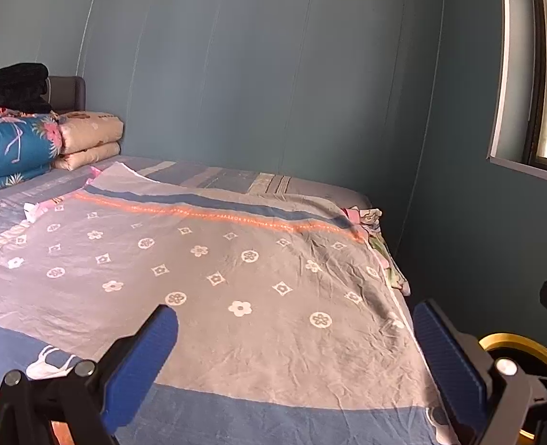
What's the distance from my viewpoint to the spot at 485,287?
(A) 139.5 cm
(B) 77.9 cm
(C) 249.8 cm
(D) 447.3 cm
B
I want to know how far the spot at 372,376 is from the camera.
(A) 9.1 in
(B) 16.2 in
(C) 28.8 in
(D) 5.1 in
B
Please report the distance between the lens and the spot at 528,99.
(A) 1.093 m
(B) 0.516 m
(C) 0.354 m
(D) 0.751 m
D
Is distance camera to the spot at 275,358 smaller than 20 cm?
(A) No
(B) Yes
A
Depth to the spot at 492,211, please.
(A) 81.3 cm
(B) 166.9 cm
A
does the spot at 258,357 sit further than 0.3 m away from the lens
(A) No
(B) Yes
B
